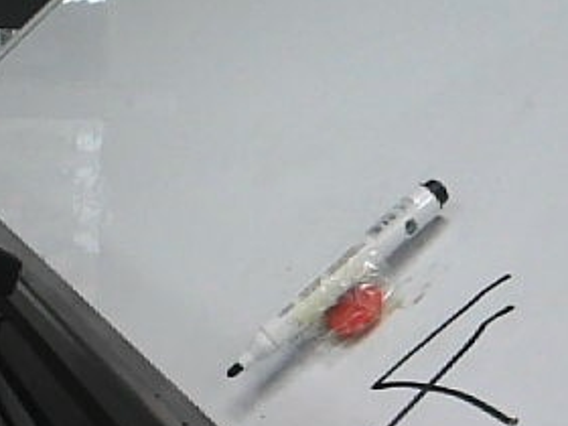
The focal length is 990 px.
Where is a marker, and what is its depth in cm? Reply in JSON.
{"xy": [414, 211], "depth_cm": 45.2}
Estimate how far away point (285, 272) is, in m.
0.512
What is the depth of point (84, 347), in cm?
56.9
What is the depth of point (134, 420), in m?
0.512
